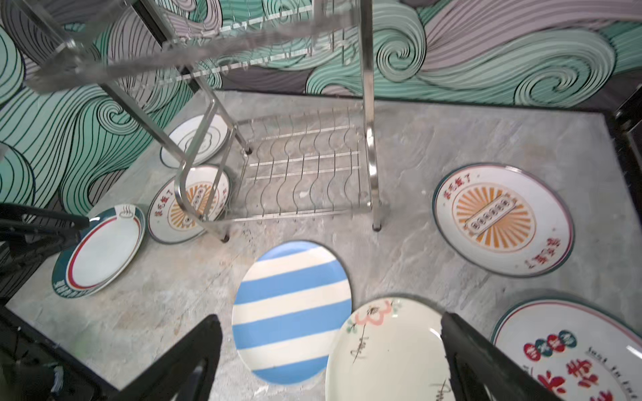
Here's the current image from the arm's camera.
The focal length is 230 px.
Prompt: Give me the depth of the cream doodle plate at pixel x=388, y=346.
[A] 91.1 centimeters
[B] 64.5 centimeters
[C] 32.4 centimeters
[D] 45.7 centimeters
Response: C

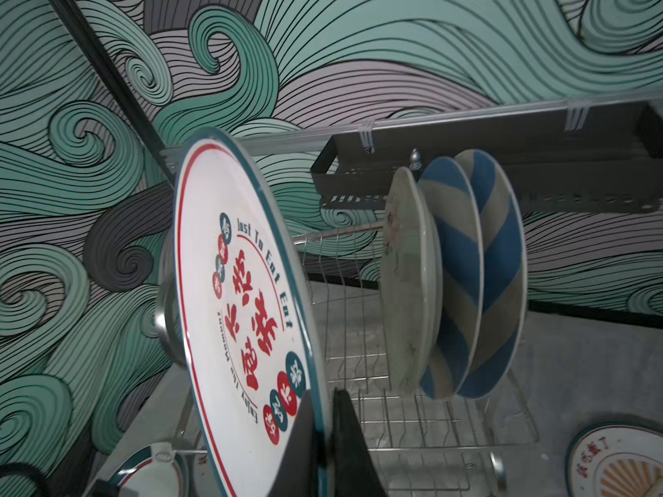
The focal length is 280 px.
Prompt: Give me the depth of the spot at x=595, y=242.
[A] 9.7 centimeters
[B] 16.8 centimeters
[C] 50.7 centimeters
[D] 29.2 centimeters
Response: C

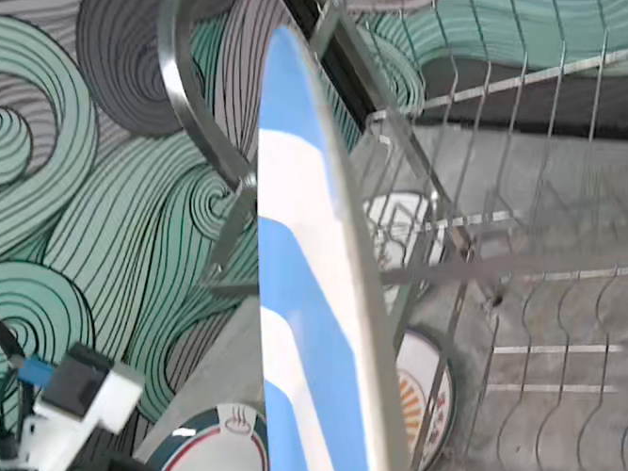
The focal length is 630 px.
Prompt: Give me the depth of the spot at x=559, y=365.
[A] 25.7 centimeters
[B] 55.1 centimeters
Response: B

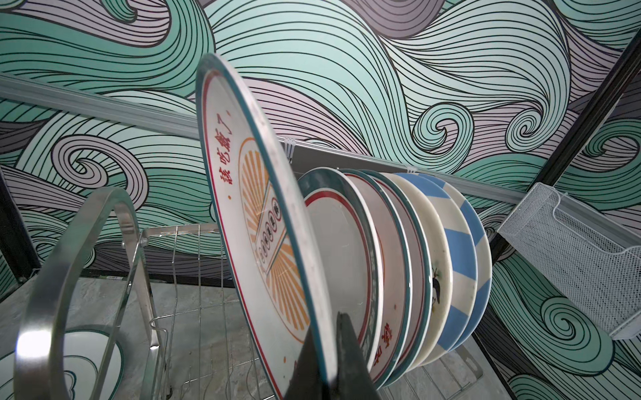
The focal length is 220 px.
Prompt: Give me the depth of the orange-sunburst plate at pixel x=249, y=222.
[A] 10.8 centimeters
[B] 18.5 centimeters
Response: B

